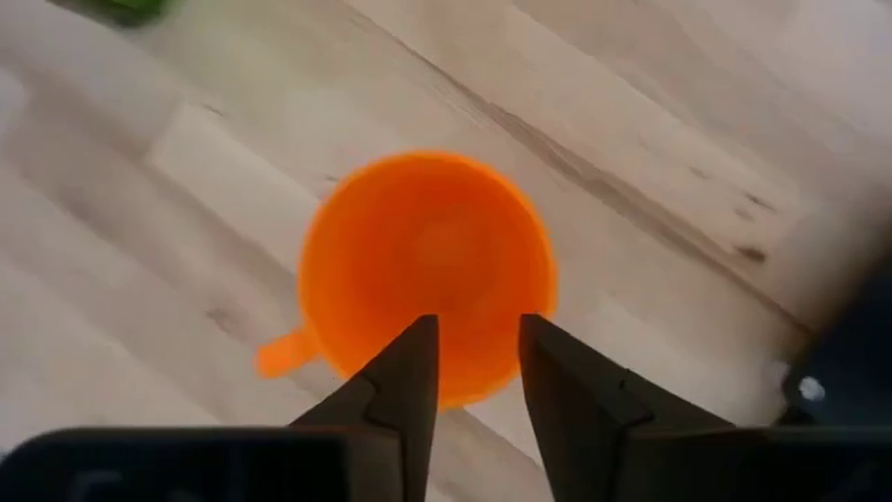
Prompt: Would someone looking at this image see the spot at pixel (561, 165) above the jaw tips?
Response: Yes.

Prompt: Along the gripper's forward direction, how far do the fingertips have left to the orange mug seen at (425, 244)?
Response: Estimated 12.5 cm.

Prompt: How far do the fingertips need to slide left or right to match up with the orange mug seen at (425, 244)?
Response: Estimate: 1.9 cm left.

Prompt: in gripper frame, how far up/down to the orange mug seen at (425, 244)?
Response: Move the gripper 2.2 cm down.

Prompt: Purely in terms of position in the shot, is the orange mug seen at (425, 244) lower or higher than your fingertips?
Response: In the shot, the orange mug seen at (425, 244) appears higher than the fingertips.

